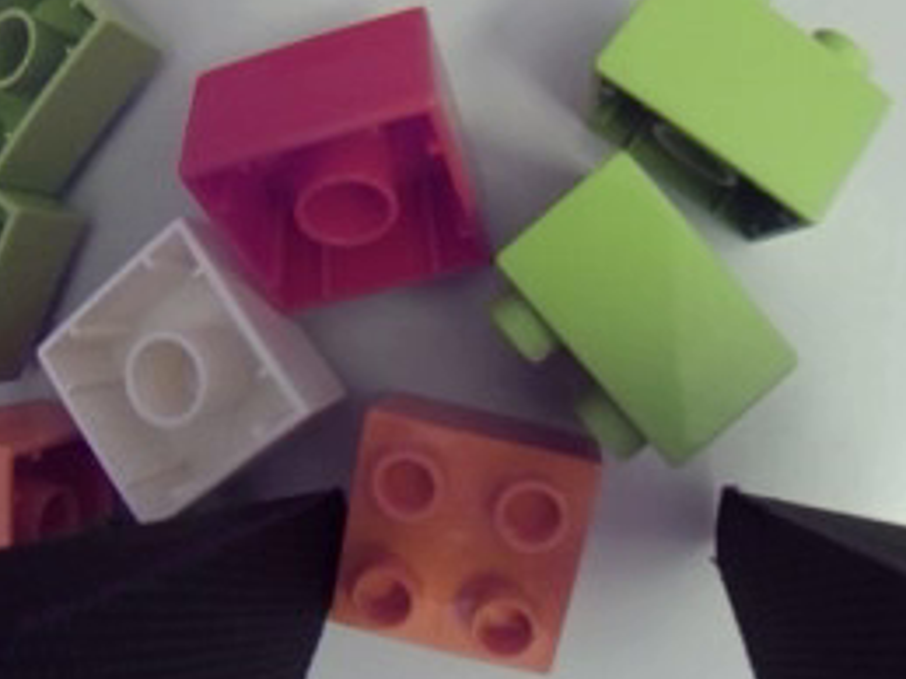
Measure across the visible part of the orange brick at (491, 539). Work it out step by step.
Real size ~ 3.2 cm
Opposite edges: (347, 503), (581, 562)
Size in pixels = sqrt((581 - 347)**2 + (562 - 503)**2) = 241 px
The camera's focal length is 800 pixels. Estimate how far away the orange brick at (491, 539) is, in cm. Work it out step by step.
Depth = focal length * real size / size in pixels = 800 * 3.2 / 241 = 10.6 cm
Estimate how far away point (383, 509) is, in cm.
10.0
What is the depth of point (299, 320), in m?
0.119
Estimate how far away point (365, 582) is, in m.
0.098
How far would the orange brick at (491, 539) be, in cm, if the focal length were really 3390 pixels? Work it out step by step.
Depth = focal length * real size / size in pixels = 3390 * 3.2 / 241 = 45.0 cm
